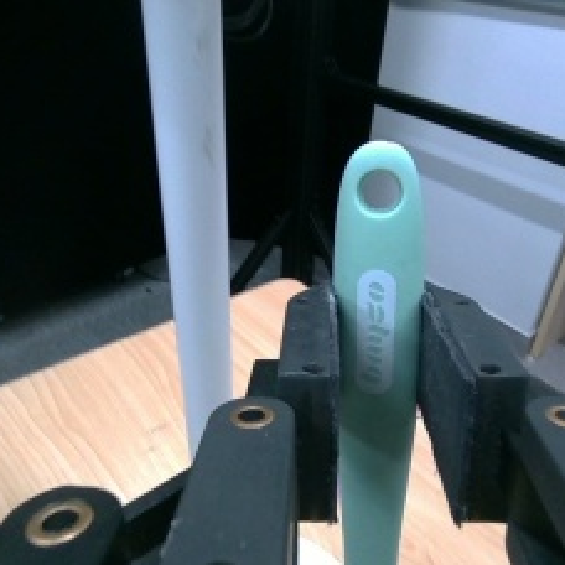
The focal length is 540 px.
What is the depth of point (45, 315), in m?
1.56
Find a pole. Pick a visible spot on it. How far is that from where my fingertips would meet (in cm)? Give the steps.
Where the fingertips would meet: pixel (373, 328), depth ≈ 11.2 cm
Pole: pixel (192, 211), depth ≈ 15.6 cm
Ahead = object depth − fingertip depth = 15.6 − 11.2 = 4.4 cm
Right of the fingertips ≈ -4.9 cm
Down from the fingertips ≈ -3.1 cm
Distance = √(ahead² + right² + down²) = √(4.4² + (-4.9)² + (-3.1)²) = 7.3 cm
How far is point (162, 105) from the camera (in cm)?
13.8
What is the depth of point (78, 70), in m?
1.23
